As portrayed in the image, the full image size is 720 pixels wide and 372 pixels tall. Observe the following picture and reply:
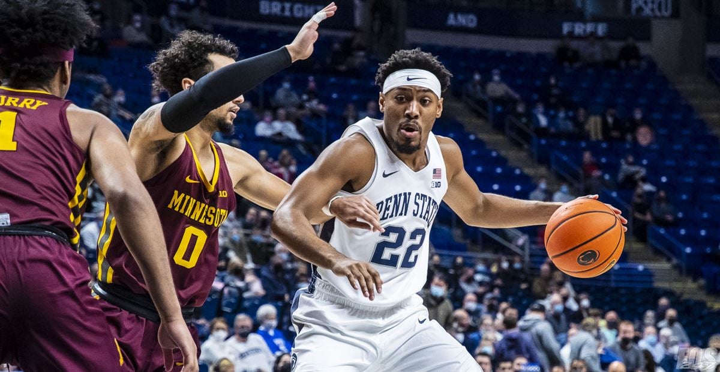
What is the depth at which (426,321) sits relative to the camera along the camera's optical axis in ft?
15.5

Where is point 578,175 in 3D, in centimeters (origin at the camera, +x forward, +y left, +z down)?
(1830, -424, -20)

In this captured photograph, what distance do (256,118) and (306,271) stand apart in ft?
20.6

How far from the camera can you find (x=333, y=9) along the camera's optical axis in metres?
4.17

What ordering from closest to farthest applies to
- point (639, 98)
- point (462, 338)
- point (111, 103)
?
point (462, 338) < point (111, 103) < point (639, 98)

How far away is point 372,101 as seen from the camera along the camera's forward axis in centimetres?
1783

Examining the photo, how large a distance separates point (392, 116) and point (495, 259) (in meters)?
10.1

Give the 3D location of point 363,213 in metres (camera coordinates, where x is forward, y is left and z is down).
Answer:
(4.08, -0.02, 0.12)

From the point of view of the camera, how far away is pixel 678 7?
20562mm

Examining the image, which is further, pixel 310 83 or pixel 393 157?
pixel 310 83

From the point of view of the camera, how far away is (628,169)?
699 inches

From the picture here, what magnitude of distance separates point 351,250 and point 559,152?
48.7ft

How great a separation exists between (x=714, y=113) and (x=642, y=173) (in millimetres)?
5419

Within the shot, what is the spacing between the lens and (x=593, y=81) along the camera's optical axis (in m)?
21.9

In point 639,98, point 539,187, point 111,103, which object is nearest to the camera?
point 111,103

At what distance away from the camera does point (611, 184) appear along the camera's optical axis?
17.8 meters

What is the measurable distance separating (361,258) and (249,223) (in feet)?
25.4

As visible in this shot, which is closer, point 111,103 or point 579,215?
point 579,215

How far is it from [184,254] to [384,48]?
18.0 meters

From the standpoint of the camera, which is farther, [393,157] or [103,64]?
[103,64]

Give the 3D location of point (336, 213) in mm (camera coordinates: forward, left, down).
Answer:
(4191, 105, 123)

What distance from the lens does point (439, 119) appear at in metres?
19.4

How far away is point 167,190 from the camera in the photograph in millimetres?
4137
